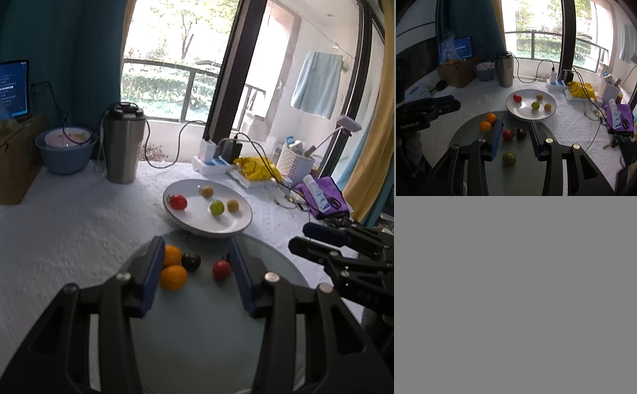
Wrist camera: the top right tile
At what distance from the camera does the red tomato at (507, 134) appear?
Answer:
22.1 cm from the camera.
open gripper how much for the dark tomato at (521, 133)?
Answer:
That'd be about 2.5 cm.
How far apart, point to point, are the green tomato at (508, 158) and the counter at (480, 97)?
Answer:
roughly 29.7 cm
